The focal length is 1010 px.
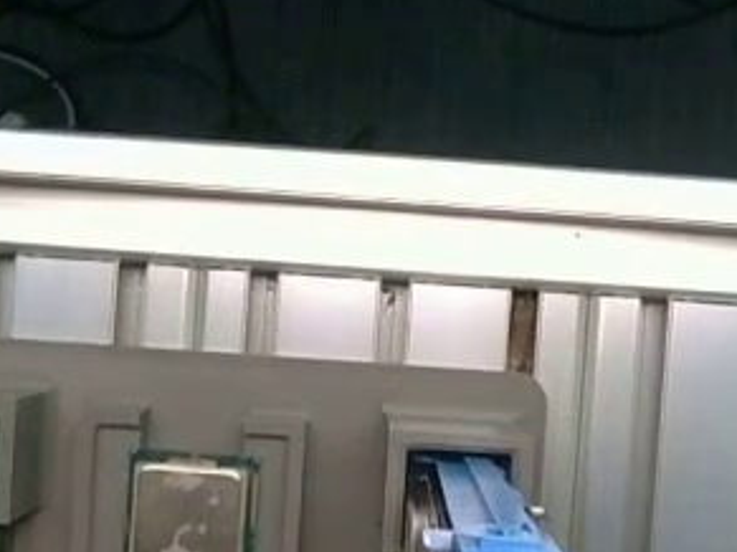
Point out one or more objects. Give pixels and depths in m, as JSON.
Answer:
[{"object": "chip", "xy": [188, 520], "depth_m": 0.284}]

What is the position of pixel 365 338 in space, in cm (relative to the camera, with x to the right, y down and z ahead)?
(0.0, 1.9, 30.4)

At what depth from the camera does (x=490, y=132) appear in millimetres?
1130

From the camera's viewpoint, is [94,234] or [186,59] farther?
[186,59]

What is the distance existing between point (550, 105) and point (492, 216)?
0.859 metres

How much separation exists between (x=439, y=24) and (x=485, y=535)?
1.021 m

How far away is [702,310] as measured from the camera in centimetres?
30.2

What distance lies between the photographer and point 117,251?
0.309 m

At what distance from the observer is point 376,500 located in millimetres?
293

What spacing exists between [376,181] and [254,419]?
3.15 inches

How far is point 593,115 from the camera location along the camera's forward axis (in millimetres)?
1127

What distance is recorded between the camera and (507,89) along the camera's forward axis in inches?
44.51

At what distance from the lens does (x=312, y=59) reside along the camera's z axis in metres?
1.140

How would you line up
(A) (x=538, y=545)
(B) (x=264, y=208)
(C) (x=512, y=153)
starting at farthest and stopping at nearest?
(C) (x=512, y=153)
(B) (x=264, y=208)
(A) (x=538, y=545)

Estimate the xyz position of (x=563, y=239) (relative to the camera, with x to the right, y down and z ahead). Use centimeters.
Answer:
(6.0, -1.1, 30.5)

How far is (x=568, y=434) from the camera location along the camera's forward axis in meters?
0.302

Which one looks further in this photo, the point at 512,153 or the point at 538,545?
the point at 512,153

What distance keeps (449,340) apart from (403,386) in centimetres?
2.1
